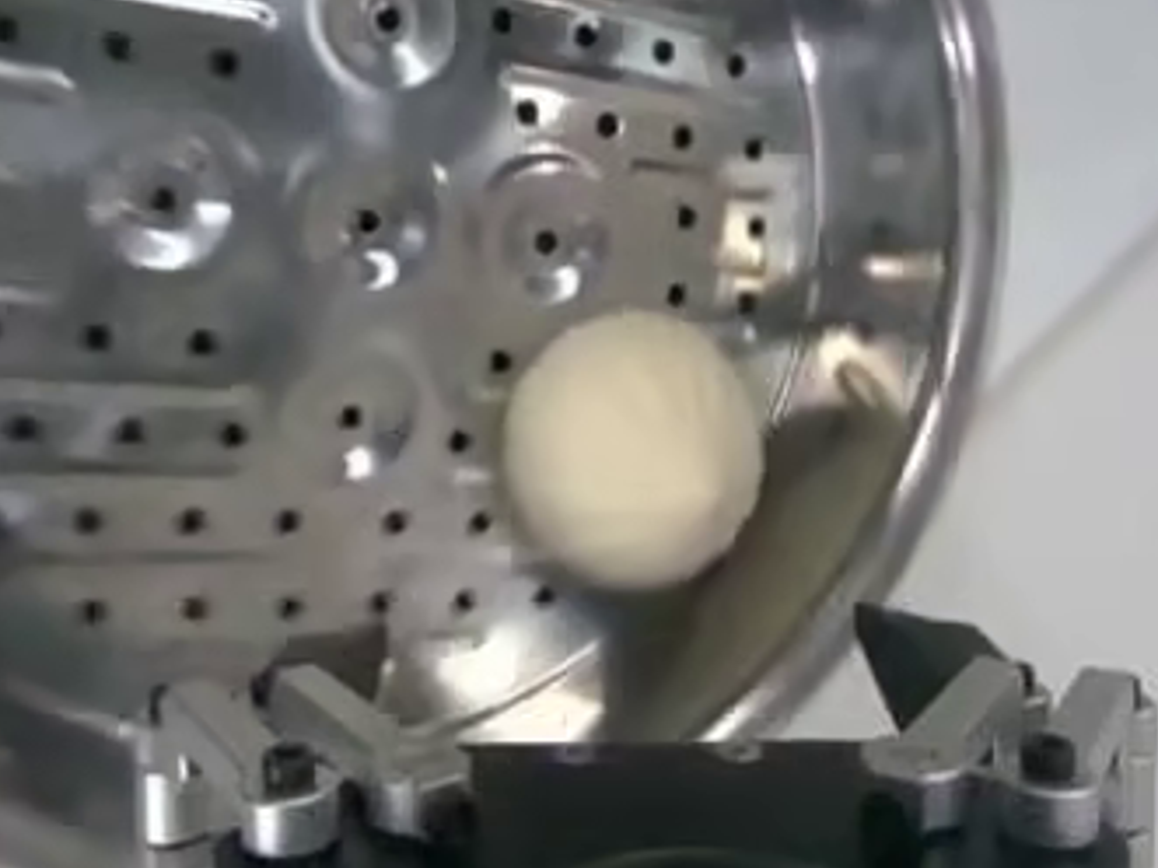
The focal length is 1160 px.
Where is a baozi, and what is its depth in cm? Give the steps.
Location: (638, 449)
Opposite edges: (633, 313), (633, 589)
Size in pixels = 589 − 313 = 276 px
True size ≈ 7.2 cm
Distance = focal length × true size / size in pixels = 1160 × 7.2 / 276 = 30.3 cm
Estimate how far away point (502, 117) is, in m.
0.310
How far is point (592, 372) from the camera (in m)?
0.299
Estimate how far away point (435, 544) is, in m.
0.315
